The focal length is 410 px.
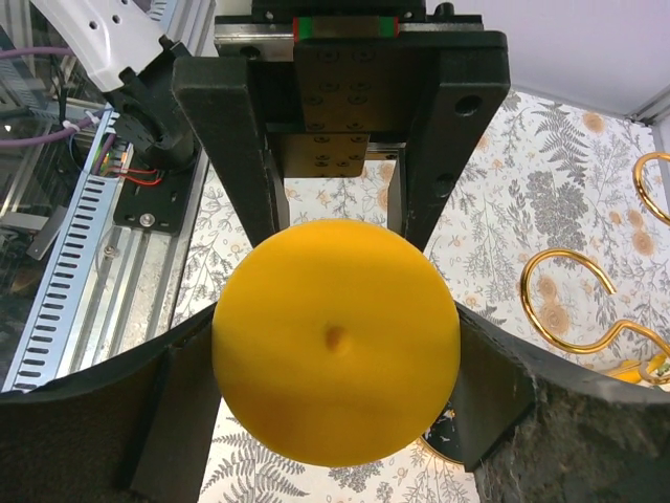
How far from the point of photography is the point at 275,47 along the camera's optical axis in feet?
0.394

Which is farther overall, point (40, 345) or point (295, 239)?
point (40, 345)

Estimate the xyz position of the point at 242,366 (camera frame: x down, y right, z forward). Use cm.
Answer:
(3.3, -2.9, 12.3)

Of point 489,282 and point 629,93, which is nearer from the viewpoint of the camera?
point 489,282

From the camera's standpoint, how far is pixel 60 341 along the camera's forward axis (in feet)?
1.296

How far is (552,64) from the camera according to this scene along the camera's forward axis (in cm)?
67.3

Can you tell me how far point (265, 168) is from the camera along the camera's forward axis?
5.59 inches

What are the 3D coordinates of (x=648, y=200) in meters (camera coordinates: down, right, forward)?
(-0.086, 0.481, 0.629)

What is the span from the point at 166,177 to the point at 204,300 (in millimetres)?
148

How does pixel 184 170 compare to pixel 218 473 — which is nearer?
pixel 218 473

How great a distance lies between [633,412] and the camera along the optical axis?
5.0 centimetres

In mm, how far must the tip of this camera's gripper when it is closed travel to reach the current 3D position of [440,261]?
394

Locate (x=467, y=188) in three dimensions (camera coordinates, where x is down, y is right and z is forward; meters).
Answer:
(-0.095, 0.179, 0.569)

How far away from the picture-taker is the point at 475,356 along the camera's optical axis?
0.108 metres

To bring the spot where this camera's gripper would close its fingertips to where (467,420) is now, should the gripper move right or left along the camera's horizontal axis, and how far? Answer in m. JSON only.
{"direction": "right", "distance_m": 0.037}

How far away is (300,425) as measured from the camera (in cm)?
12.3

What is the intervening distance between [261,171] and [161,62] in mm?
280

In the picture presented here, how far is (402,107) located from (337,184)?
1.257 feet

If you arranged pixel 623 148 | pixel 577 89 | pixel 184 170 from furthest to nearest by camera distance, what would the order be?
pixel 577 89, pixel 623 148, pixel 184 170

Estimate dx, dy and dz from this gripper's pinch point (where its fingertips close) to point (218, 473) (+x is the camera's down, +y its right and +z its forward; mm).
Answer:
(190, -115, 241)

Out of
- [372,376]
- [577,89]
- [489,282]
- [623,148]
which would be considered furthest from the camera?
[577,89]

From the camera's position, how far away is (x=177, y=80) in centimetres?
11.2

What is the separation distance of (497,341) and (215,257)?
399 mm

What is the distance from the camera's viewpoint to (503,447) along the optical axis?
9.1cm

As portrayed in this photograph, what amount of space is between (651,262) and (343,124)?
0.650 meters

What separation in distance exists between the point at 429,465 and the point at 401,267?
392 millimetres

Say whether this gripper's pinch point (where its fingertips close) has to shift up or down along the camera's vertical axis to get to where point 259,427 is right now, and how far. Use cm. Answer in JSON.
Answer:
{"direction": "down", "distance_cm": 3.3}
